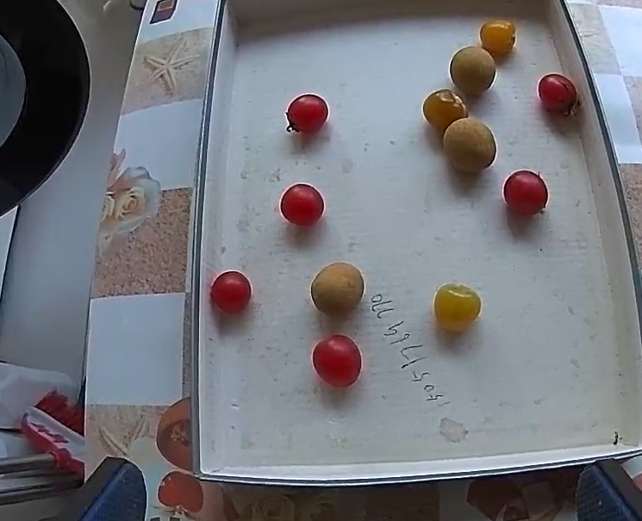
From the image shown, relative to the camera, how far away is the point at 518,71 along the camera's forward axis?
0.950 feet

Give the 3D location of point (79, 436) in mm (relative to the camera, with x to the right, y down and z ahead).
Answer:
(-346, 240, 669)

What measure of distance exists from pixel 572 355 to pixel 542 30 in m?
0.205

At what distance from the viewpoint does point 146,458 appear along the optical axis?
0.862 ft

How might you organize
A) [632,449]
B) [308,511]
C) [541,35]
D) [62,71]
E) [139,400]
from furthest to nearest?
[62,71]
[541,35]
[139,400]
[308,511]
[632,449]

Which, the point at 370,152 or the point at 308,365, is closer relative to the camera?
the point at 308,365

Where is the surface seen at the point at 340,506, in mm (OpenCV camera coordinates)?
(8, 118, 235)

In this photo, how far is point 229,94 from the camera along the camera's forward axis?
12.40 inches

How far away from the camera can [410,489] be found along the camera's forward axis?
232 millimetres

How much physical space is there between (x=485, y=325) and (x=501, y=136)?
10.7 centimetres

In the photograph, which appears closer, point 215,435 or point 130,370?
point 215,435

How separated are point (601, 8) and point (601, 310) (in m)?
0.215

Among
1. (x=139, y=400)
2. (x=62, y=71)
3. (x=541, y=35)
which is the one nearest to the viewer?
(x=139, y=400)

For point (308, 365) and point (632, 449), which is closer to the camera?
point (632, 449)

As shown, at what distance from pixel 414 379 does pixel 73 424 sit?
2.275ft

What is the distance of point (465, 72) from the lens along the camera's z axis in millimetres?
272

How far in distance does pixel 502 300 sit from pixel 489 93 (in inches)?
4.85

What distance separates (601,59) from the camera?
11.28 inches

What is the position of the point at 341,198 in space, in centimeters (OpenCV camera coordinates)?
(1.1, -3.3, 28.2)

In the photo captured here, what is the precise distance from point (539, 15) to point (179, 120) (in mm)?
241

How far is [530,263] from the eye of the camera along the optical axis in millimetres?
254

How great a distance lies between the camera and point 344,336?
0.248 metres

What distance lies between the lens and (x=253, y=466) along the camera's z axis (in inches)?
9.86
